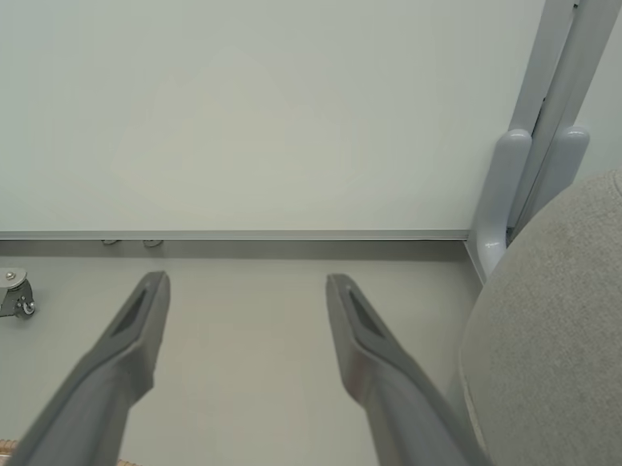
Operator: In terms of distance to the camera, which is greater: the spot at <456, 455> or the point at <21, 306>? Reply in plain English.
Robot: Between the point at <21, 306> and the spot at <456, 455>, the one that lies farther from the camera is the point at <21, 306>.
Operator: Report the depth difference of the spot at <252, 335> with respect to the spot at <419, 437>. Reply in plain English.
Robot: Behind the spot at <419, 437>, at a greater camera distance, sits the spot at <252, 335>, by 505 mm.
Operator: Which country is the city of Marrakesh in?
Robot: Morocco
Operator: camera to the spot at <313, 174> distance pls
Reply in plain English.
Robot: In camera coordinates, the spot at <313, 174> has a depth of 583 mm.
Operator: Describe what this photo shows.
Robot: Two grey gripper fingers reach in from the bottom of the view over a plain floor. A large white panel with a grey lower edge fills the upper part, with grey upright parts at its right. A rounded, light grey textured object takes up the lower right, and a small wheel is visible at the left edge.
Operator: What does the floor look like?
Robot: Smooth, plain and grey
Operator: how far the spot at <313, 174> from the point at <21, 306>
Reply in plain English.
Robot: A straight line from the spot at <313, 174> to the point at <21, 306> would be 518 mm long.
